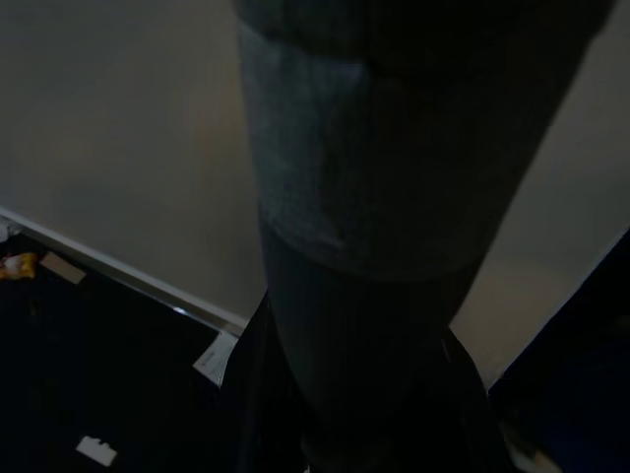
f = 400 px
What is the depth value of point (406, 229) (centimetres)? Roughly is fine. about 5 cm
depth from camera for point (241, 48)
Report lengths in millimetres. about 41 mm
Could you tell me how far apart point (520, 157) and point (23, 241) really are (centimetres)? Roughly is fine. about 103 cm
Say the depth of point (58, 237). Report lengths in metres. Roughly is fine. about 0.74 m
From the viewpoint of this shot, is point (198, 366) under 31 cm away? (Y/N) N
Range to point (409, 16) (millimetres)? about 35 mm
